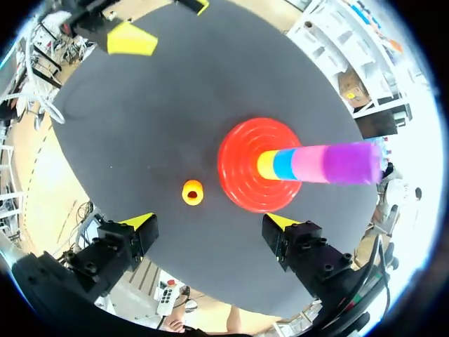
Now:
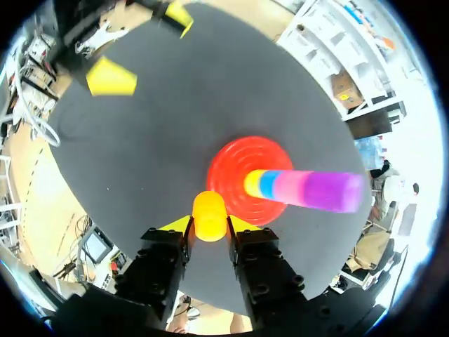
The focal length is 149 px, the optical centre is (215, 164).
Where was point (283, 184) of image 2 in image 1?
[301, 160]
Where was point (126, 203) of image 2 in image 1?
[128, 185]
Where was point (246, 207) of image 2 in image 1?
[257, 192]
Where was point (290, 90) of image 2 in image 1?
[300, 78]
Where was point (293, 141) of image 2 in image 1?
[303, 128]
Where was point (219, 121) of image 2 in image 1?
[230, 102]
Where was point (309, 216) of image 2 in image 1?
[317, 207]
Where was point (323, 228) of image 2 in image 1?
[330, 221]
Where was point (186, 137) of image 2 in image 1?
[196, 116]
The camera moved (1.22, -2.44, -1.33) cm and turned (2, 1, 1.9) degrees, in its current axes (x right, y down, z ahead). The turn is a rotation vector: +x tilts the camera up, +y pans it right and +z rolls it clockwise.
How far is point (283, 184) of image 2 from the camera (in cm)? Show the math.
In image 1: (301, 160)
Lens distortion: too large to triangulate
Depth by eye ≈ 15.2 cm
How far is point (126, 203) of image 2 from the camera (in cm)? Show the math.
In image 1: (128, 185)
Lens distortion: too large to triangulate
Depth by eye ≈ 23.9 cm
